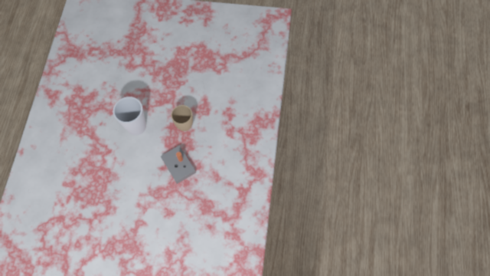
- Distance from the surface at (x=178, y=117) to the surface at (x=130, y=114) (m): 0.116
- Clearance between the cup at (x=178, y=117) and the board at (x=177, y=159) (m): 0.040
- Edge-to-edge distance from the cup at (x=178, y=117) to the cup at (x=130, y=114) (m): 0.064
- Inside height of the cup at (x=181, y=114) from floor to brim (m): 0.051
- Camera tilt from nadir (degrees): 23
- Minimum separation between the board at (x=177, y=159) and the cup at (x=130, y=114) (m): 0.083
